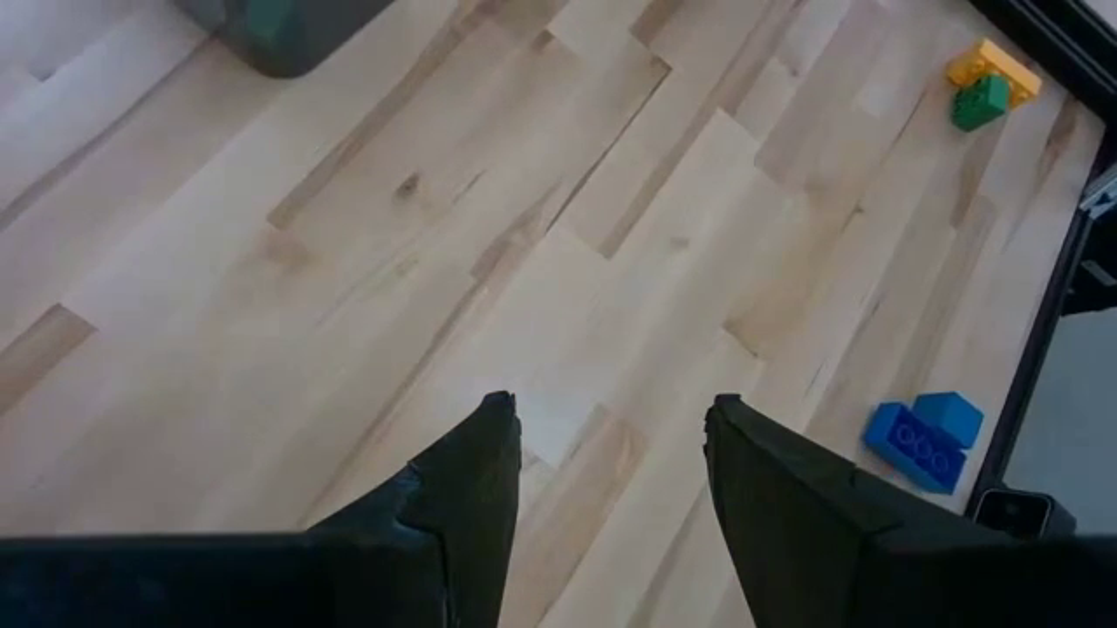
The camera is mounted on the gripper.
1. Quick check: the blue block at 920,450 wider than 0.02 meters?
Yes
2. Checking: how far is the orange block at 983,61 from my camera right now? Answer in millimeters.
466 millimeters.
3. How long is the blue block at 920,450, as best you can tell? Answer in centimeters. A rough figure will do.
About 7 centimeters.
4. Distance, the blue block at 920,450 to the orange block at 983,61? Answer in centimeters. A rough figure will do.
The distance is about 33 centimeters.
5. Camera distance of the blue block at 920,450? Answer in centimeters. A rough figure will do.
Around 38 centimeters.
